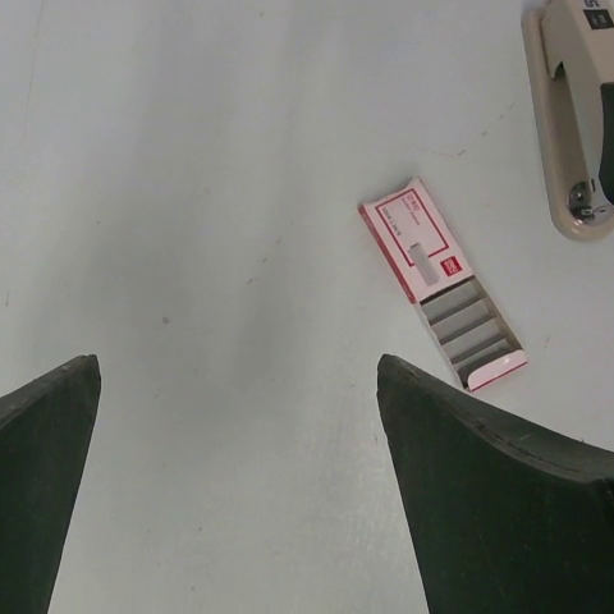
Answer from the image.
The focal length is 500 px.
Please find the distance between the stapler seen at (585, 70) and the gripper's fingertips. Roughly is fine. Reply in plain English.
From the fingertips, the distance to the stapler seen at (585, 70) comes to 0.27 metres.
